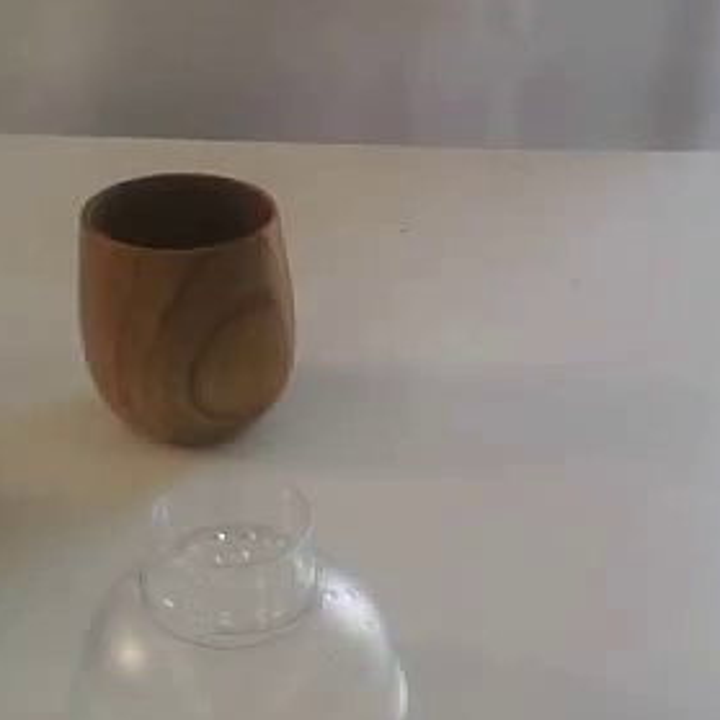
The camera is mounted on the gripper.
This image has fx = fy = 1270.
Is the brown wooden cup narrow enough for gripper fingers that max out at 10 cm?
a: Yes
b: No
a: Yes
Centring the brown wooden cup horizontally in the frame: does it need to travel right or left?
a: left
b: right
b: right
